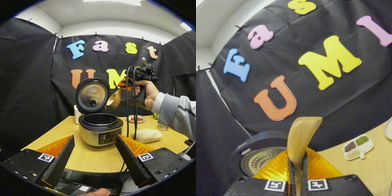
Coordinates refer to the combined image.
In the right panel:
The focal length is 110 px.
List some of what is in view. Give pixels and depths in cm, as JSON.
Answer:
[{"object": "wooden spoon", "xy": [300, 137], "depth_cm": 10.3}]

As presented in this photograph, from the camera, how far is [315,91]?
29.13 inches

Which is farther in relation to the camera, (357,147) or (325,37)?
(325,37)

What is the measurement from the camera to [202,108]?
0.838 meters

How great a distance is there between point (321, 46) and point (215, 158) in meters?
1.391

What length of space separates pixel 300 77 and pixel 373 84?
0.503 metres

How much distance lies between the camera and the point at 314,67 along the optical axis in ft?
2.364

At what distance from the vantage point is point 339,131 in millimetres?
721

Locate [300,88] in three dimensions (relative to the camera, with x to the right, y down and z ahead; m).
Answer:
(0.045, -0.076, 0.764)

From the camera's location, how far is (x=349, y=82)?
2.175 feet

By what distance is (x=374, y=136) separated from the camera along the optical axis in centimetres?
46.6

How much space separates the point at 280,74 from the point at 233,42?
26.56 inches

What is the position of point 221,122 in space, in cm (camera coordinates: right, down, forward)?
(-70.0, 25.8, 88.7)

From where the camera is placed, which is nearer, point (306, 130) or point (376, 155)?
point (306, 130)

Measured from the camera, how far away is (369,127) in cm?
64.9

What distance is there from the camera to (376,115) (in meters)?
0.619

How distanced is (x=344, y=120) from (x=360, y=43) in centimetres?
62.0
